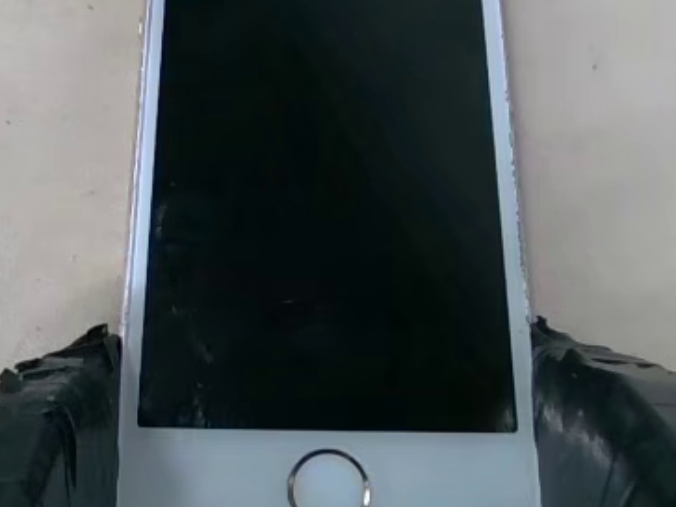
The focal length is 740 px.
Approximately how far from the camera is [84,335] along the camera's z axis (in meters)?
0.10

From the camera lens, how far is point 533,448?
9.5 centimetres

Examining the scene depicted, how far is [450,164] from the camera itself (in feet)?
0.36

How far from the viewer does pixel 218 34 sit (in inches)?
4.48

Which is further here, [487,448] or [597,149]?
[597,149]

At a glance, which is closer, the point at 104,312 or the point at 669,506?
the point at 669,506

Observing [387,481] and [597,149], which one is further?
[597,149]

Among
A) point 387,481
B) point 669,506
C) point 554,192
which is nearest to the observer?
point 669,506

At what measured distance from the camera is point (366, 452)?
3.64 inches

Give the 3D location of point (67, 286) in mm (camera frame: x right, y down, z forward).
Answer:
(-40, 5, 105)

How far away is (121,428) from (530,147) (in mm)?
73

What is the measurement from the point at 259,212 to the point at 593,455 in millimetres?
52

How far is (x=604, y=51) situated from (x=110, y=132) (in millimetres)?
79

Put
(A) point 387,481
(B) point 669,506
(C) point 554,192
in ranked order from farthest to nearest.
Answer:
(C) point 554,192 > (A) point 387,481 > (B) point 669,506

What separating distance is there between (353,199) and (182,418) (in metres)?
0.04

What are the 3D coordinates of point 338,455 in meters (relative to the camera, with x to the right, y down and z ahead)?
(0.000, 0.026, 0.092)

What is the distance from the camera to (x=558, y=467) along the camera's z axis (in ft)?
0.29

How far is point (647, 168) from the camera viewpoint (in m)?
0.12

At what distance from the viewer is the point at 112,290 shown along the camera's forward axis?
105 mm

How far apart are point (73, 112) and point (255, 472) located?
6.4cm

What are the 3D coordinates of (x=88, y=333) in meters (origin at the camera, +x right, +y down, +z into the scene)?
(-0.035, 0.011, 0.101)

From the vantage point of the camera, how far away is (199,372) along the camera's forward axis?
0.310 ft
